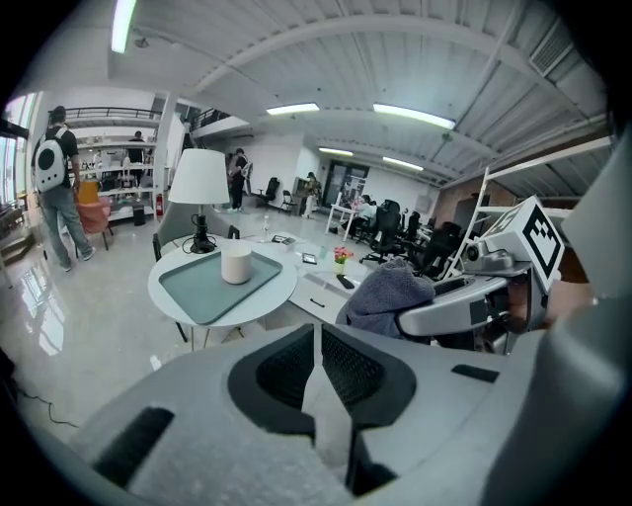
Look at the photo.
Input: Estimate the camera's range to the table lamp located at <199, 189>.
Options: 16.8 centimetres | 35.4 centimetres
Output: 35.4 centimetres
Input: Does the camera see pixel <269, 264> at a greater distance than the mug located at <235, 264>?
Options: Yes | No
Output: Yes
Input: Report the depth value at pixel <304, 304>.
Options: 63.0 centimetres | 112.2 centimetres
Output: 112.2 centimetres
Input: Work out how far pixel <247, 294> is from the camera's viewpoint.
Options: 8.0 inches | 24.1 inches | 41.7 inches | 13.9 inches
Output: 13.9 inches
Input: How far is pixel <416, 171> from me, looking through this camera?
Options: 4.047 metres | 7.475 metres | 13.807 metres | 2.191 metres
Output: 4.047 metres
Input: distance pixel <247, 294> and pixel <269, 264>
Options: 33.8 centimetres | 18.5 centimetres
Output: 18.5 centimetres
